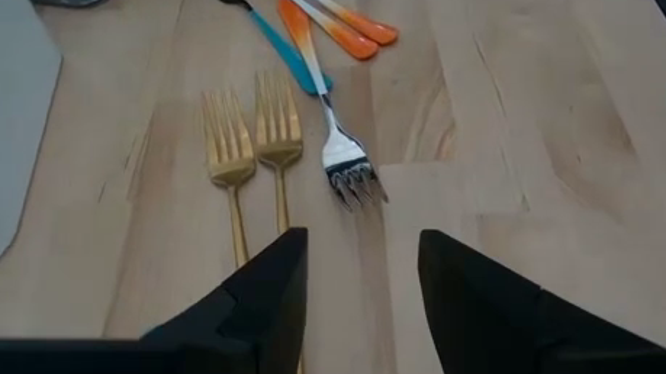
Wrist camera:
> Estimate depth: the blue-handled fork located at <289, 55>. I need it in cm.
Around 31.3 centimetres.
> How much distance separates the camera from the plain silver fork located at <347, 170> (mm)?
259 millimetres from the camera.
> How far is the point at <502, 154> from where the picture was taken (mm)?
Maybe 260 millimetres.
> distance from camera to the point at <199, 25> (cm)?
Estimated at 34.0 centimetres.
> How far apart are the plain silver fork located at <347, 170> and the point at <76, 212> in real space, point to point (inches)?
6.1 inches or so.
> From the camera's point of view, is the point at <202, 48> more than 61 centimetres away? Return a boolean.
false
